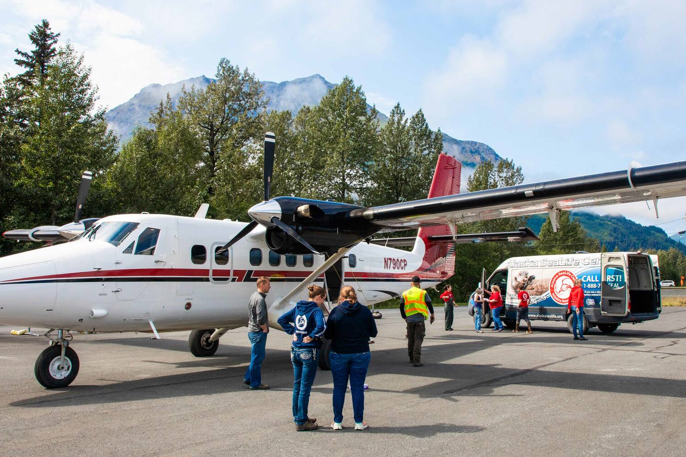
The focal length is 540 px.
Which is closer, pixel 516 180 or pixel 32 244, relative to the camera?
pixel 32 244

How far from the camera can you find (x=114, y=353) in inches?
531

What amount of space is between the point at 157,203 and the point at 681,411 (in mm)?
32109

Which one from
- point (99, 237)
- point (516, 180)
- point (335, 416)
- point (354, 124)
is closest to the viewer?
point (335, 416)

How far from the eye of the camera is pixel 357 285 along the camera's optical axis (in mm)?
13429

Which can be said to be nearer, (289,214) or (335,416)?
(335,416)

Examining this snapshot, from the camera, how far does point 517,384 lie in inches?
351

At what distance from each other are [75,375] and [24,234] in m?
7.05

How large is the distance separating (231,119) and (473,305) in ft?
91.4

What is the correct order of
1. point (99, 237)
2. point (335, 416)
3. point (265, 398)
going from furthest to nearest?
point (99, 237), point (265, 398), point (335, 416)

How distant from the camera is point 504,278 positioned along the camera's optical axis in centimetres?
2149

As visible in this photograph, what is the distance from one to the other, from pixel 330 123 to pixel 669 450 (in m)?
40.4

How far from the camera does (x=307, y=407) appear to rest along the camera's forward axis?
21.0 ft

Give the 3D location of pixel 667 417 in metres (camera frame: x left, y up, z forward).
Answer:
(-4.04, -2.35, 6.59)

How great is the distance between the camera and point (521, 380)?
9209 mm

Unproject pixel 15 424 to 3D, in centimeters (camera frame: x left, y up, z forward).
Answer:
(383, -230, 655)

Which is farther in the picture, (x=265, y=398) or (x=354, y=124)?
(x=354, y=124)

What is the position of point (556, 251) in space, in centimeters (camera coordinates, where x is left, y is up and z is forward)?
(-2436, -264, 6064)

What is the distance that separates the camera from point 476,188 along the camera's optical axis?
54822mm

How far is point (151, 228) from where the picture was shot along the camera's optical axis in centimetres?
983

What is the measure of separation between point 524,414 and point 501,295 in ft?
48.9

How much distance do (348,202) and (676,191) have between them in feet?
121

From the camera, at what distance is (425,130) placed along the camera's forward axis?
46126 mm
